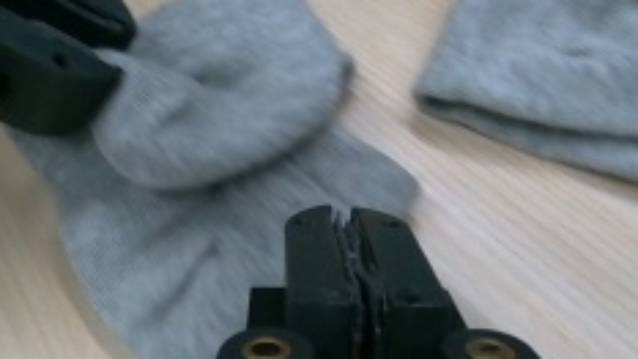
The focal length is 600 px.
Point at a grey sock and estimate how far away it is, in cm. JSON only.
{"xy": [171, 253], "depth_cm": 11.3}
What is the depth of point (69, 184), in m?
0.125
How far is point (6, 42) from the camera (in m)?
0.103
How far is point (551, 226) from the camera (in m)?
0.132
